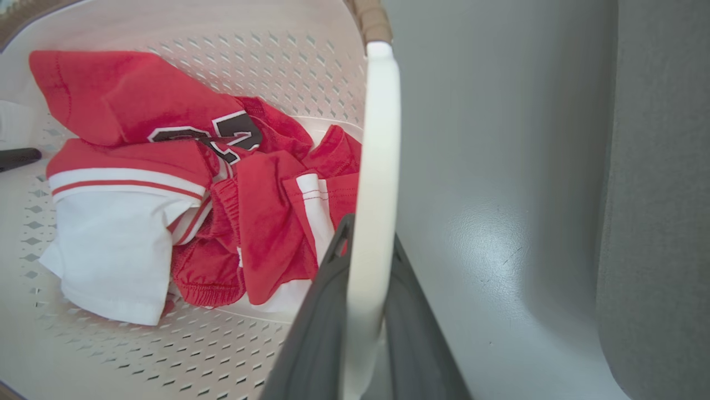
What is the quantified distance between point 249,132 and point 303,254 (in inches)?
4.59

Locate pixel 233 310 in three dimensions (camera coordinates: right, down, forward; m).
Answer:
(-0.110, 0.099, 0.242)

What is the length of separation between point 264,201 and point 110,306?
0.152m

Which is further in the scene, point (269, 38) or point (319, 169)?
point (319, 169)

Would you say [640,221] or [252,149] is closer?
[640,221]

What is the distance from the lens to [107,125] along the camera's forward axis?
0.603 feet

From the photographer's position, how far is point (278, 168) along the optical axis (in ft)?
0.701

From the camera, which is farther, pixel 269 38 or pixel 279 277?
pixel 279 277

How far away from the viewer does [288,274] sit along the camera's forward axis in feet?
0.757

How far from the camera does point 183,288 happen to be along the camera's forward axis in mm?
222

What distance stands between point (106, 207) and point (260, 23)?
6.78 inches

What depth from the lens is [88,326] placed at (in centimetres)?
19.4

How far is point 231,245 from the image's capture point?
22.7 centimetres

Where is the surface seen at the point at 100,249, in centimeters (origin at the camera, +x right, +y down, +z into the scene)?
(-19.4, 3.8, 19.9)

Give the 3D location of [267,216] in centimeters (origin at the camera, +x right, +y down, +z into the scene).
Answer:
(-6.7, 1.3, 20.6)

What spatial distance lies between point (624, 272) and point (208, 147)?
32.2 cm

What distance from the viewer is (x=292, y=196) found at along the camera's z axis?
8.25 inches

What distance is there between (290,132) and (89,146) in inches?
5.92

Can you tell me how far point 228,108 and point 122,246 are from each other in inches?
5.30

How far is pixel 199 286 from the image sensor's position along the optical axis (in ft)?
0.739

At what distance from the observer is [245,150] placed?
0.239m
